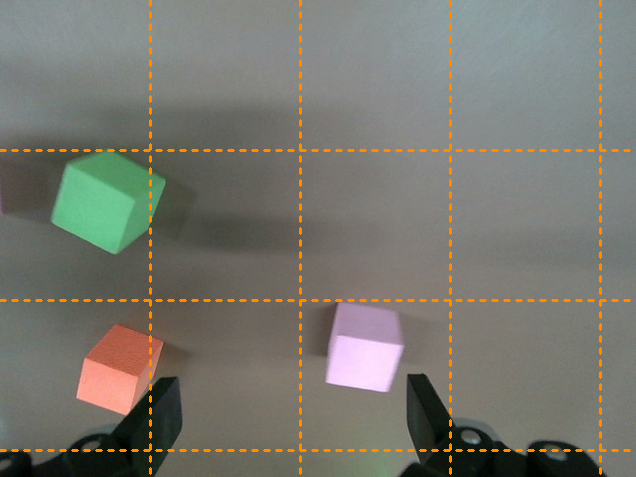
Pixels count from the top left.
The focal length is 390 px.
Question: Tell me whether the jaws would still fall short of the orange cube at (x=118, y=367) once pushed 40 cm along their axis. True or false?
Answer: False

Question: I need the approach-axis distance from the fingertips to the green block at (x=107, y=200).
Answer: About 17.0 cm

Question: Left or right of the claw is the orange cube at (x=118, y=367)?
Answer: Left

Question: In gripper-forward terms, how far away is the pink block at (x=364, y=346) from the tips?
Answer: About 19.4 cm

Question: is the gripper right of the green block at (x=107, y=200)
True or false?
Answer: True

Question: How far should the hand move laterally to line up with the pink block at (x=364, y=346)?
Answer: Right by 5.4 cm

